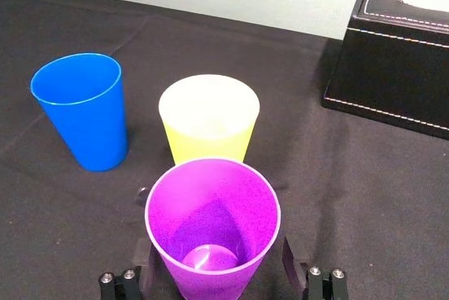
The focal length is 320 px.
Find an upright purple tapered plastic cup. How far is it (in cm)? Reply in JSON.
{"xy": [211, 227], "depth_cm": 20.8}
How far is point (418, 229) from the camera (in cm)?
23.1
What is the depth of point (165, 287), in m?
0.21
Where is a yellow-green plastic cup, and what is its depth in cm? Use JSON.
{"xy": [210, 125], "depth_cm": 24.6}
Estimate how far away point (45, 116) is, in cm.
32.5
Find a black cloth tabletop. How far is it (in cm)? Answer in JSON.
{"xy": [8, 211], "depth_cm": 24.8}
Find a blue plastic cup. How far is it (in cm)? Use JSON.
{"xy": [84, 110], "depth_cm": 21.7}
